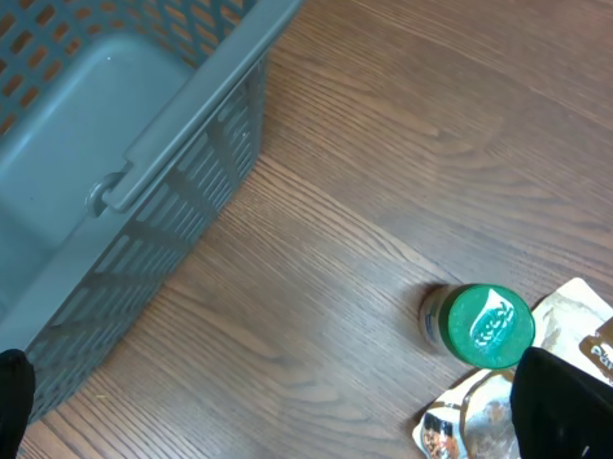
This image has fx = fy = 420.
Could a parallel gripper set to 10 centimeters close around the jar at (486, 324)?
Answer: Yes.
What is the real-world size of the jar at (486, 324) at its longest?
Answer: I'd put the jar at (486, 324) at 9.1 centimeters.
